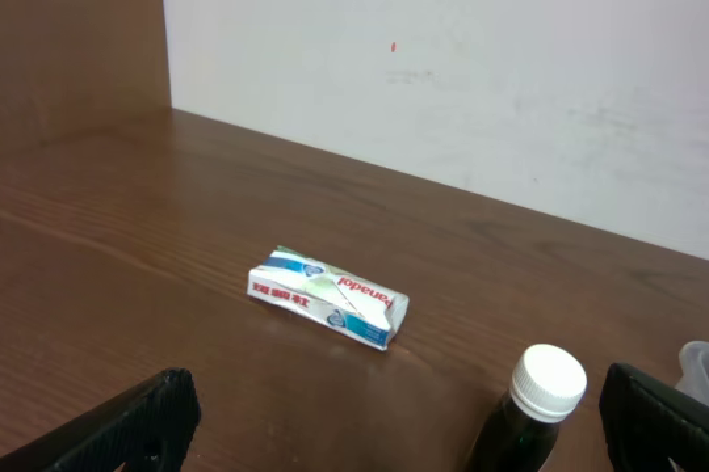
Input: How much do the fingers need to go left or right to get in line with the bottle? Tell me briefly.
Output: About 2.3 inches to the right, I think.
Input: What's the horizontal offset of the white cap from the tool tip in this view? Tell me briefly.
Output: 2.7 inches to the right to line up with the white cap.
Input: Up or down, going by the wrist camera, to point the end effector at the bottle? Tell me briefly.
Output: Shift down, then it points at the bottle.
